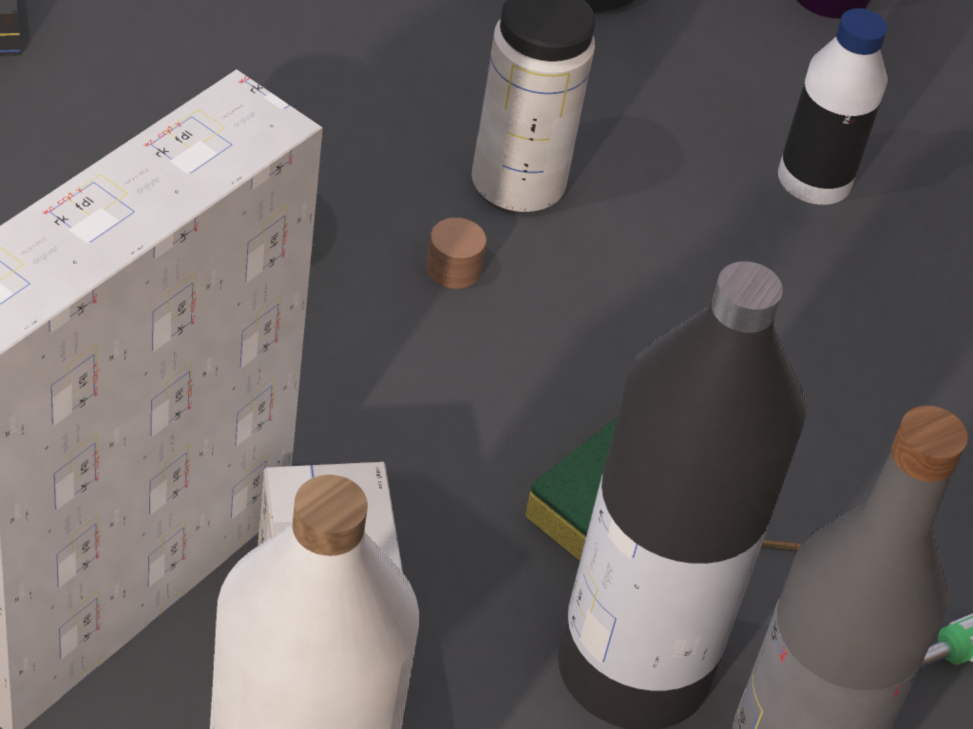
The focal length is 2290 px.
Quick check: how far is the bottle at column 836, row 111 from the cylinder at column 456, row 252? Use meters.
0.27
If you stretched a string from the jar at column 533, row 102 straight to point column 566, row 413, how long would it be? Use meters.
0.20
How far from the camera would you say the jar at column 533, row 102 is? Use meters.
1.43
Given 3 metres, is the bottle at column 836, row 111 nearer the camera than that?
yep
From where this photo was taken, how far away is point column 953, row 599? Use meters.
1.34
Which one's further back, point column 83, row 646 or point column 0, row 210?
point column 0, row 210
how far past point column 566, row 413 is point column 604, row 43, depth-wise
Use meters.
0.23
Who's farther from the camera here, point column 429, row 432 or point column 104, row 574?
point column 429, row 432
